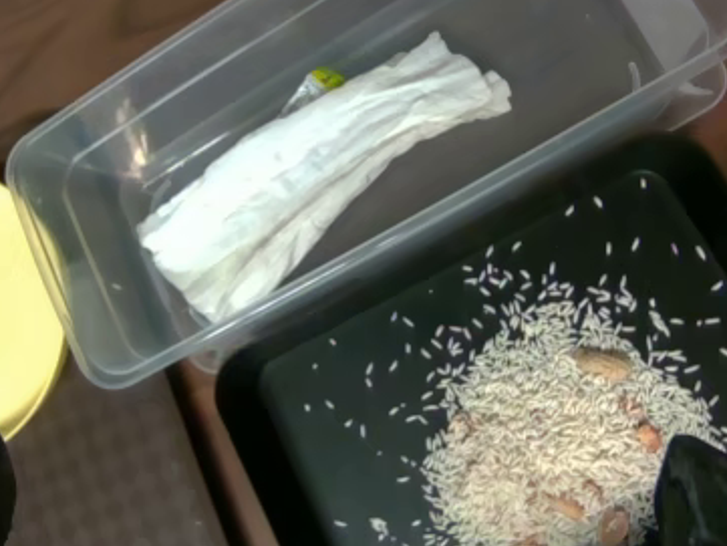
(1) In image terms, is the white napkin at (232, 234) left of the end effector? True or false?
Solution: True.
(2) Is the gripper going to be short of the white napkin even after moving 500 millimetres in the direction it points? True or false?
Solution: False.
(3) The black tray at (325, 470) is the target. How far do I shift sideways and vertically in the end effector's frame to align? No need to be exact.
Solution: The in-plane displacement from the gripper axis to the black tray at (325, 470) amounts to 2 millimetres left and 190 millimetres down.
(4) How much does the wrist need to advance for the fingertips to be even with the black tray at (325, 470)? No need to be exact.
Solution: Roughly 210 millimetres.
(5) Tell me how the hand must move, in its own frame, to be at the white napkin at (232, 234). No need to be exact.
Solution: The gripper should go 52 millimetres left, 65 millimetres down and 250 millimetres forward.
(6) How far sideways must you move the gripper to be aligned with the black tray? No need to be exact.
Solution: Around 2 millimetres left.
